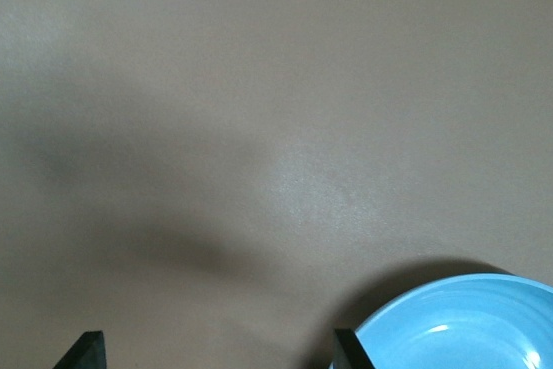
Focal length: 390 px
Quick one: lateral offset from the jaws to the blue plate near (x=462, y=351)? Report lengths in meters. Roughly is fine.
From here, 0.15m right.

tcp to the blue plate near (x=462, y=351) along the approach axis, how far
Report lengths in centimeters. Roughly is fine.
7cm along the approach axis.

